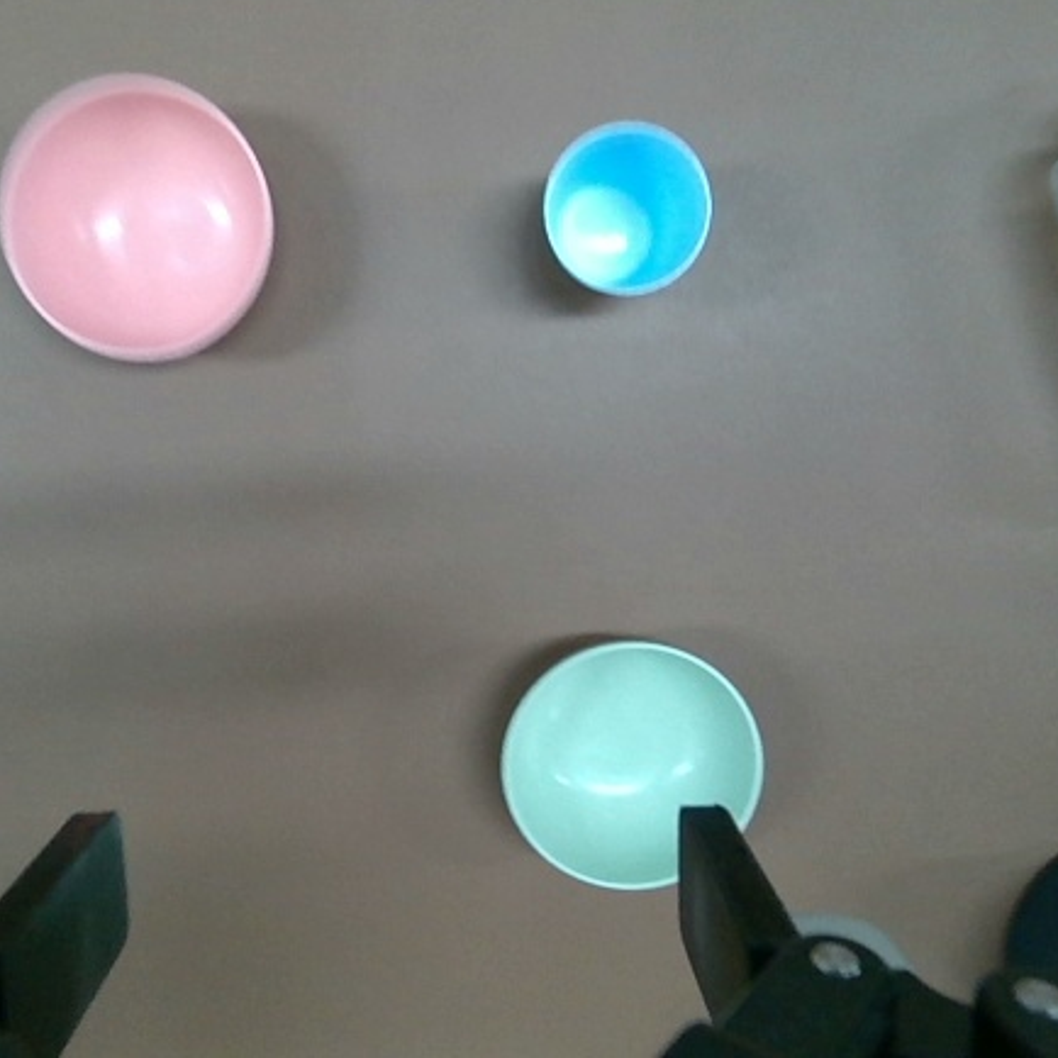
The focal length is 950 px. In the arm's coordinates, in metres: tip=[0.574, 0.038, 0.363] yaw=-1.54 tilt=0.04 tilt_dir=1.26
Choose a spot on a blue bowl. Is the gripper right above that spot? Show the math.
Blue bowl: pixel (625, 203)
Spot straight below the gripper: (466, 515)
Offset right in the picture ≈ 0.087 m
Offset up in the picture ≈ 0.168 m
Picture right, in the arm's axes = (cos(yaw), sin(yaw)) = (cos(-1.54), sin(-1.54)) = (0.031, -1.000)
Picture up, in the arm's axes = (-sin(yaw), cos(yaw)) = (1.000, 0.031)
Move = offset right × picture right + offset up × picture up = 0.087 × (0.031, -1.000) + 0.168 × (1.000, 0.031) = (0.171, -0.082) m
Goal = tip + move = (0.574, 0.038) + (0.171, -0.082) = (0.745, -0.044) m
Distance to move = √(0.171² + (-0.082)²) = 0.190 m
Lined up (within 0.02 m)? 0.190 ≥ 0.02, so no
